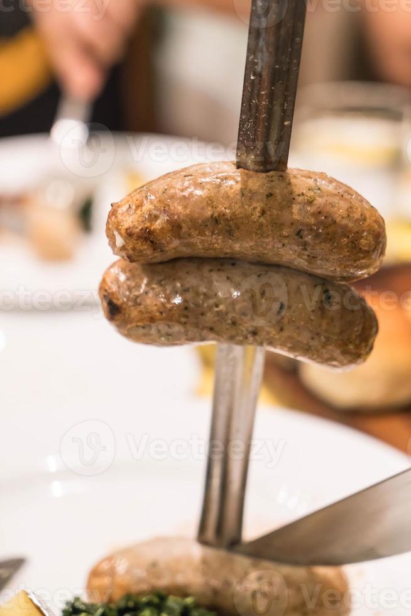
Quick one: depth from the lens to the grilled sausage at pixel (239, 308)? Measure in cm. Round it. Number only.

35

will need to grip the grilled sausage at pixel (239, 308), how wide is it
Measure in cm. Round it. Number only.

3

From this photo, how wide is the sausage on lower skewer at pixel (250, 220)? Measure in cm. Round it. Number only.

3

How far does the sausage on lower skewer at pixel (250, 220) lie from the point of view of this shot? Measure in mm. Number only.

332

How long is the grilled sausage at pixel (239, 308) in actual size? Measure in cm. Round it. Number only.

10

